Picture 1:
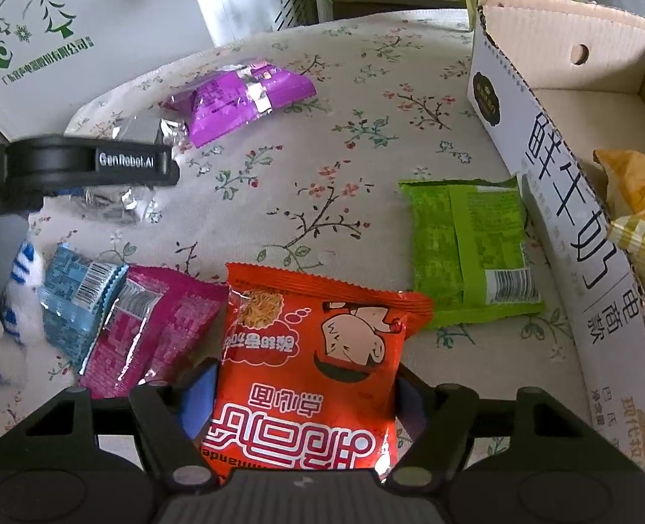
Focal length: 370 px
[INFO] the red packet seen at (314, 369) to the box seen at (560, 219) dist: 14cm
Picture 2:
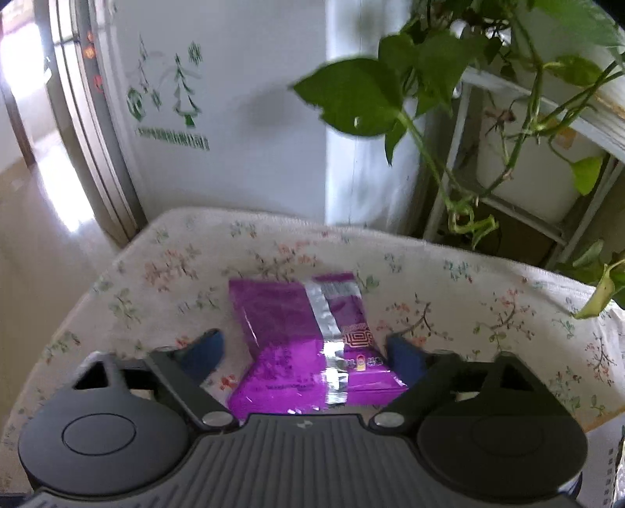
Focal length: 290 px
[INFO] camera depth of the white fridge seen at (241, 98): 22cm
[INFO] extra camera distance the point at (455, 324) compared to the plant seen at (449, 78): 7cm
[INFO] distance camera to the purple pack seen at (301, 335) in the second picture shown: 14cm
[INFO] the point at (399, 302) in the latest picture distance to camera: 20cm
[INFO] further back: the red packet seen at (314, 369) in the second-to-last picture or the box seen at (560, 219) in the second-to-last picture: the box
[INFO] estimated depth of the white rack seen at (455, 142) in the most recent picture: 35cm
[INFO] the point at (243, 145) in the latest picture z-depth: 26cm
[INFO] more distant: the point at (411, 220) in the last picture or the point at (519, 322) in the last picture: the point at (411, 220) in the last picture
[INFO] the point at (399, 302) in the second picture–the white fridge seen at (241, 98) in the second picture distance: 21cm
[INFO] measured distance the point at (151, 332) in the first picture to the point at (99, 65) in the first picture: 38cm
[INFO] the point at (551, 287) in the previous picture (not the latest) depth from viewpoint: 17cm
